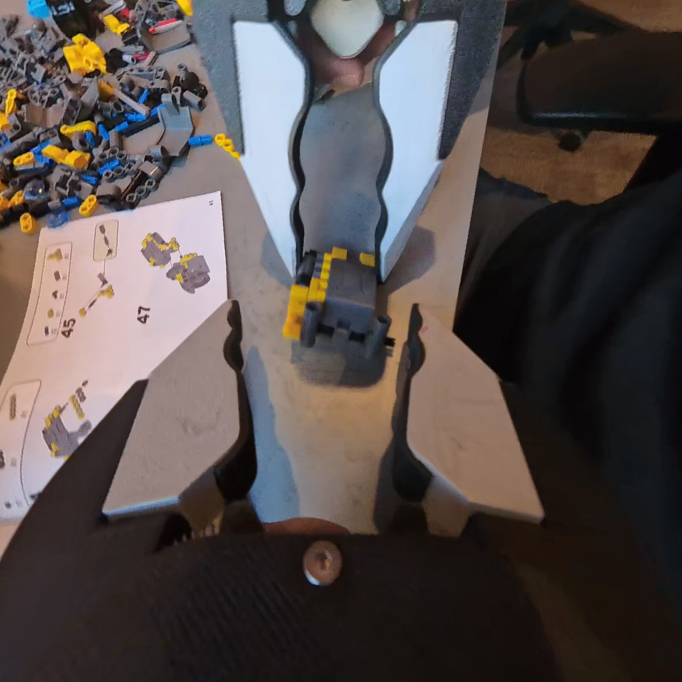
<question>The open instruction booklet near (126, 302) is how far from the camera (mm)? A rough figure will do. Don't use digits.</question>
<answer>one hundred ninety millimetres</answer>
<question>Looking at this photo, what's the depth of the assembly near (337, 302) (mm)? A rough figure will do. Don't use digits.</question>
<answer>one hundred fifty-two millimetres</answer>
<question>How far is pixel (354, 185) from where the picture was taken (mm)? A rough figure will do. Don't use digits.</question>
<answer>two hundred nine millimetres</answer>
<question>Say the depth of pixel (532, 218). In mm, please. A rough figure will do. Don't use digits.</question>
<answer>two hundred eighty-two millimetres</answer>
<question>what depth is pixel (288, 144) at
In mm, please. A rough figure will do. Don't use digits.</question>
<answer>one hundred twenty-eight millimetres</answer>
